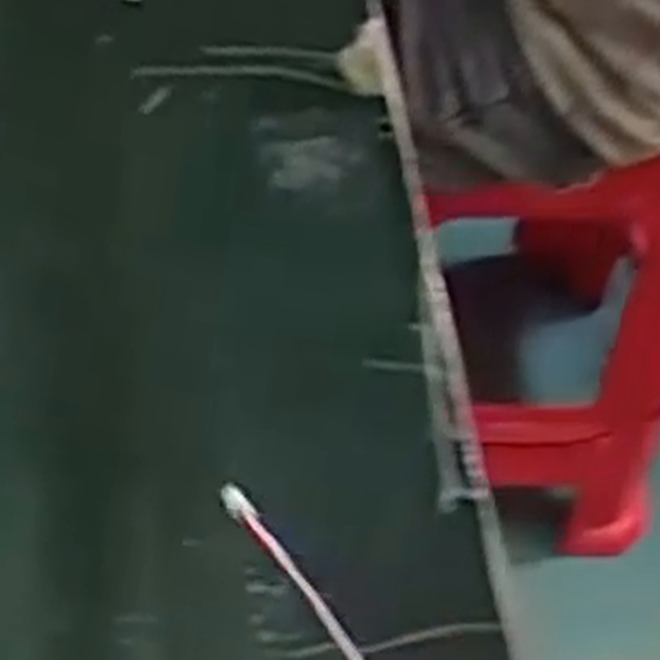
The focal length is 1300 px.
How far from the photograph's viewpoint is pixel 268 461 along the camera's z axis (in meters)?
0.379

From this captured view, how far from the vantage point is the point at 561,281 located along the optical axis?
154.5 cm

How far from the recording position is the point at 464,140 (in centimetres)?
86.5

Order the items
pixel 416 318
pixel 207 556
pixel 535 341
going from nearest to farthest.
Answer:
pixel 207 556, pixel 416 318, pixel 535 341

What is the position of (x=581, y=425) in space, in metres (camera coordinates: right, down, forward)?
(0.210, 0.083, 1.129)

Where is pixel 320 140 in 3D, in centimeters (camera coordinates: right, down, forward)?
(-0.4, -6.6, 47.1)

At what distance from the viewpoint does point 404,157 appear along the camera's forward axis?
47.4 cm

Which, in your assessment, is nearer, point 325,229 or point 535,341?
point 325,229

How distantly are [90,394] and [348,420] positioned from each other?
0.256 ft

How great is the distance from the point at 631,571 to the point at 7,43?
98.4 centimetres

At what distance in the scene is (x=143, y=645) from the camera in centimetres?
33.4

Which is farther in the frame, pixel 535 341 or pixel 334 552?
pixel 535 341

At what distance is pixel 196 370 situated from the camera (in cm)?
38.8

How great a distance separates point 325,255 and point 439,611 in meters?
0.133

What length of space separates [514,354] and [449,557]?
1168mm

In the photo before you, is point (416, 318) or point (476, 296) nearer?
point (416, 318)

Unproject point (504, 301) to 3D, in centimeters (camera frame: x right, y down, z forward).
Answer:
(19.3, -2.8, 151.7)

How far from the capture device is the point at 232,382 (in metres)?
0.390

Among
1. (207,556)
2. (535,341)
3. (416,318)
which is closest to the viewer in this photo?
(207,556)

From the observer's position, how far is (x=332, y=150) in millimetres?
470

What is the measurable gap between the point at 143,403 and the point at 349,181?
0.122 metres

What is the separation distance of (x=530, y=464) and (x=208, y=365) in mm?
809

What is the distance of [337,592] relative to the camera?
35.7 centimetres
